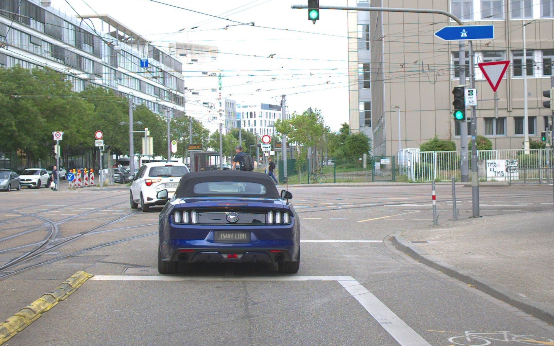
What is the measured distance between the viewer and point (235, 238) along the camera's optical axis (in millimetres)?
12593

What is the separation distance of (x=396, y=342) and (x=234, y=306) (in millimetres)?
2512

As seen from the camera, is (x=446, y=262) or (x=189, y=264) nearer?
(x=189, y=264)

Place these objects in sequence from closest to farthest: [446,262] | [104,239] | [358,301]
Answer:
[358,301]
[446,262]
[104,239]

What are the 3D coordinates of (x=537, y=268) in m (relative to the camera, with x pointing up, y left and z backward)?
(-1.24, -3.43, -13.29)

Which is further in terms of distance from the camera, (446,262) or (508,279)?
(446,262)

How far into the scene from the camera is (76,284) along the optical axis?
11735mm

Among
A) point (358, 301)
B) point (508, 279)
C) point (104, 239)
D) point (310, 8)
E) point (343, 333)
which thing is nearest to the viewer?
point (343, 333)

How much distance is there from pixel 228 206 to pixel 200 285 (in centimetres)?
103

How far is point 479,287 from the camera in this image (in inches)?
488

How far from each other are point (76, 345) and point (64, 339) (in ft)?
0.82

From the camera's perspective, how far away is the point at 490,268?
13.5 meters

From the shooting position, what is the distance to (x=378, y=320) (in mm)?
9910

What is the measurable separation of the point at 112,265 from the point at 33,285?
2341 millimetres

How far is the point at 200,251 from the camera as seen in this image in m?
12.5

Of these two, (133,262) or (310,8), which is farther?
(310,8)

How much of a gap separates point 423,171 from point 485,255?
49.1 metres

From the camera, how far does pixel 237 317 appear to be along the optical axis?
32.7 feet

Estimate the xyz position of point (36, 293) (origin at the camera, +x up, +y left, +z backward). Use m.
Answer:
(-1.39, 2.79, -11.71)

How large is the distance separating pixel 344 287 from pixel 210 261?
169cm

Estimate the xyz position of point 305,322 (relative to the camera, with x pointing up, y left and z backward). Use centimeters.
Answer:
(-143, -27, -972)

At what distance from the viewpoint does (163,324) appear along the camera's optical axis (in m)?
9.53

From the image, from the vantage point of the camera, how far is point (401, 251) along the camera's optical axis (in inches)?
678
